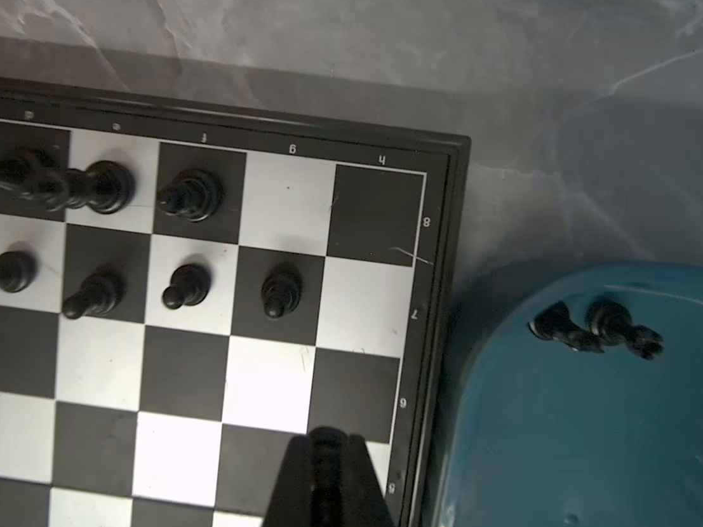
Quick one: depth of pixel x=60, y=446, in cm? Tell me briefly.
18.4 cm or so.
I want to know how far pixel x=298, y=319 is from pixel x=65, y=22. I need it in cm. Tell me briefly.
About 15.8 cm apart.
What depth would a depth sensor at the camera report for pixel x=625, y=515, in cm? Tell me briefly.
Around 21.8 cm.
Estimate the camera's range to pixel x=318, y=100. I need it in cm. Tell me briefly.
18.0 cm.
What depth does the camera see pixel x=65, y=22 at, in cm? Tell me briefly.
Looks like 17.0 cm.
